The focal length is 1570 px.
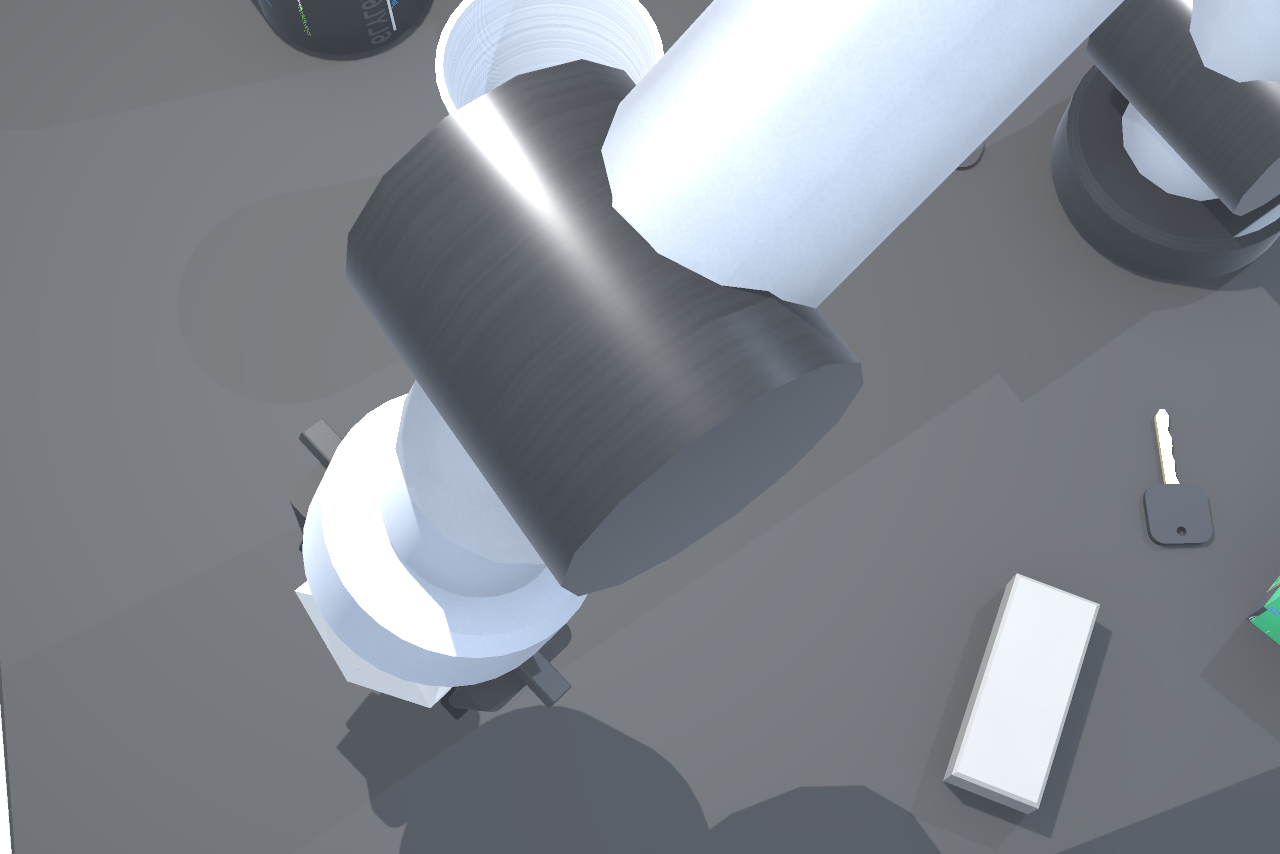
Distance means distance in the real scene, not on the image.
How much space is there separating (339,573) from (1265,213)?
17.12 inches

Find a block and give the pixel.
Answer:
[1022, 694]

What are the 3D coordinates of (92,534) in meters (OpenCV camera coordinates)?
(-0.226, 0.044, 0.647)

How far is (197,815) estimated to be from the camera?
0.608 meters

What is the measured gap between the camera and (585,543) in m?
0.322

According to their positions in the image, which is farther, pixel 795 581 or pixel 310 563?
pixel 795 581

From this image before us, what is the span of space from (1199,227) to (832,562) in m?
0.210

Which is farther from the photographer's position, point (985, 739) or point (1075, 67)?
point (1075, 67)

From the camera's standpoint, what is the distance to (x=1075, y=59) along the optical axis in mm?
729

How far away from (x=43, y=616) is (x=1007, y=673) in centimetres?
38.5

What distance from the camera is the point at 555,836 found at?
60.6 centimetres

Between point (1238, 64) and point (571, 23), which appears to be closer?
point (1238, 64)

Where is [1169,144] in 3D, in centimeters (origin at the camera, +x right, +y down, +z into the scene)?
(21.2, -11.3, 62.9)

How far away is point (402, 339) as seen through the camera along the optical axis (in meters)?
0.350

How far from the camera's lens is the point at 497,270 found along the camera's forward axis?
0.326m

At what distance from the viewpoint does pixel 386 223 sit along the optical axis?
33.9 centimetres

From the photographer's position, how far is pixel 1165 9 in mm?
598

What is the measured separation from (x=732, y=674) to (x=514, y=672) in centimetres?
16.3
